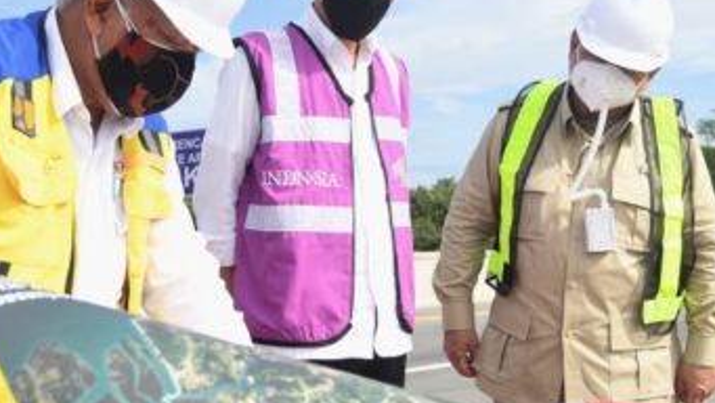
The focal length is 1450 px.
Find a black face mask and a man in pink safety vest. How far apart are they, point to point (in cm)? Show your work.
Black face mask: at (143, 74), depth ≈ 210.3 cm
Man in pink safety vest: at (321, 152), depth ≈ 309.4 cm
Offset in the image plane ≈ 21.1 cm
Depth offset = 309.4 − 210.3 = 99.1 cm
Distance = √(offset in the image plane² + depth offset²) = √(21.1² + 99.1²) = 101.3 cm
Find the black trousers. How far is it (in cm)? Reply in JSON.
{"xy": [372, 368], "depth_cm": 314.3}
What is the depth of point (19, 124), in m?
1.963
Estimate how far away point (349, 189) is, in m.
3.105
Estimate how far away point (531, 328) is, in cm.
321.5
